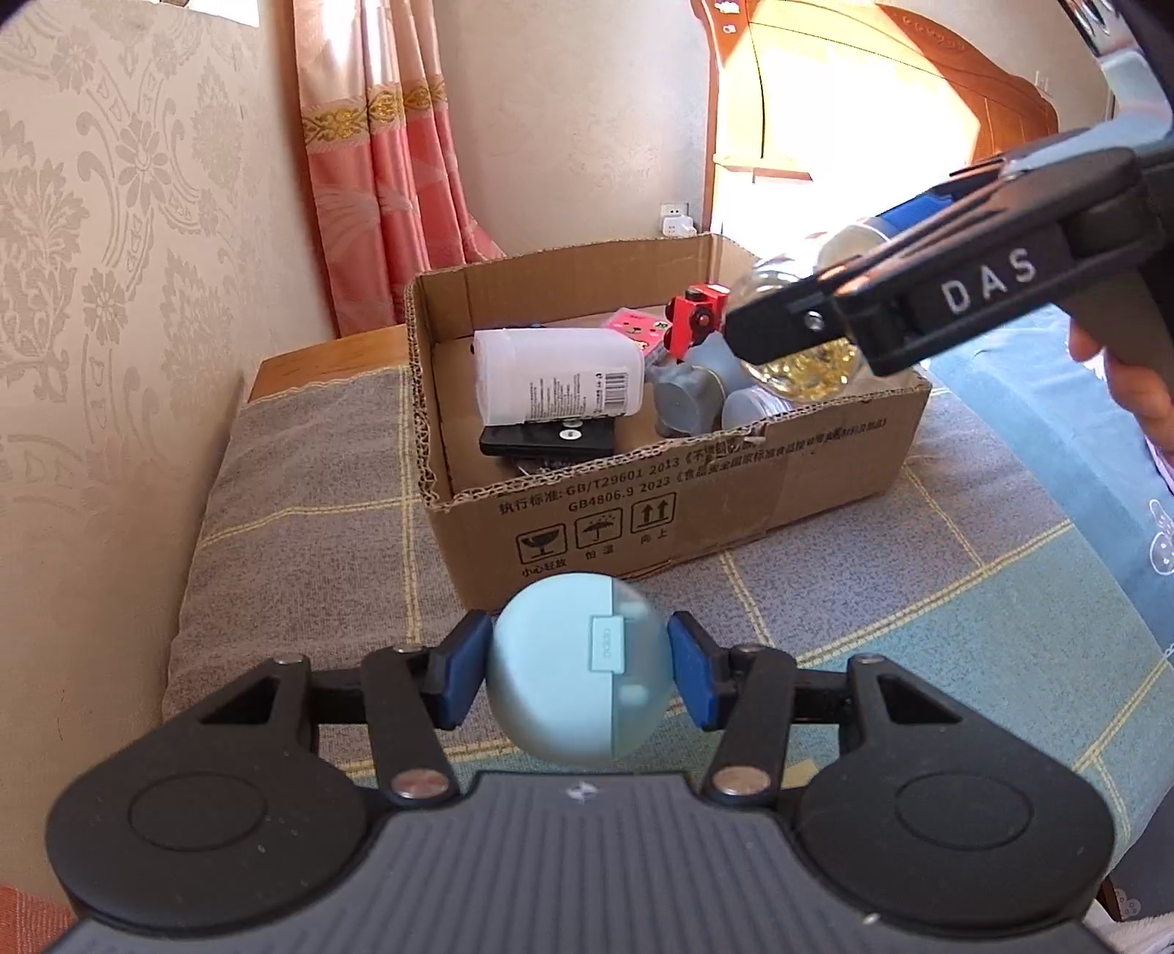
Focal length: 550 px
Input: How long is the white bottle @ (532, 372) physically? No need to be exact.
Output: Approximately 0.08 metres.
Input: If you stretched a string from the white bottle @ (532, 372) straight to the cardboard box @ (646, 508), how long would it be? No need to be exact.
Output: Approximately 0.09 metres.
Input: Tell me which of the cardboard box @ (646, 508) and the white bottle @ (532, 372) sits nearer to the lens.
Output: The cardboard box.
